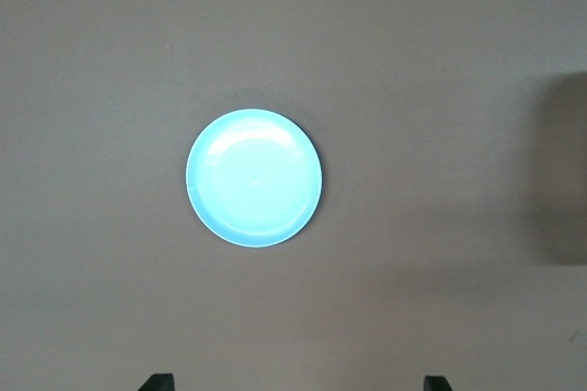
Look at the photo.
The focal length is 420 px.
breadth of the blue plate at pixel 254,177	0.19 m.
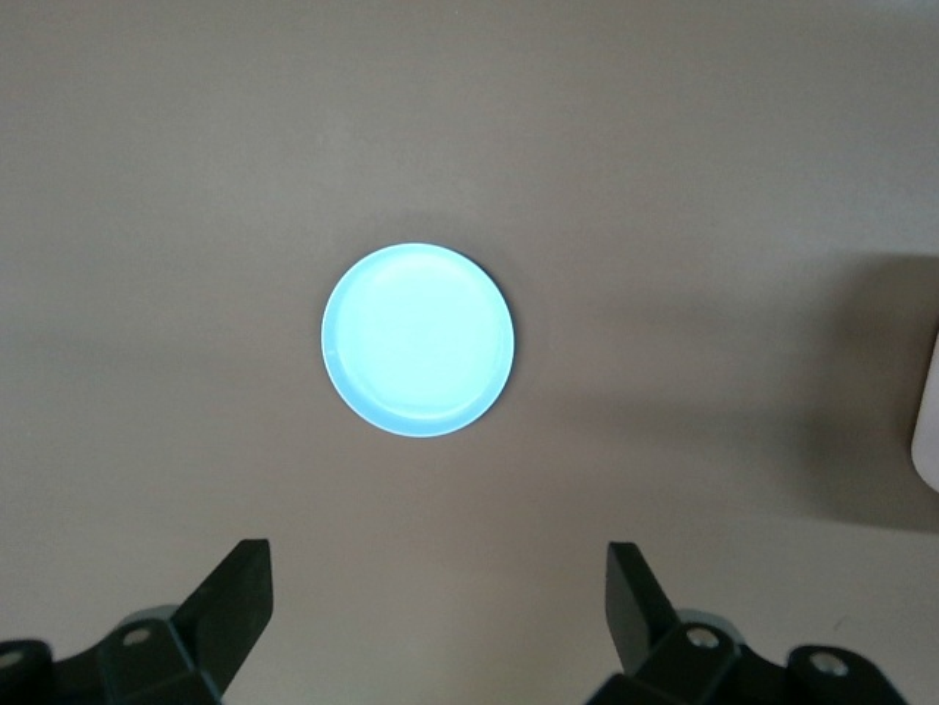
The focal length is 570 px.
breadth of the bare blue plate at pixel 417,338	0.19 m.
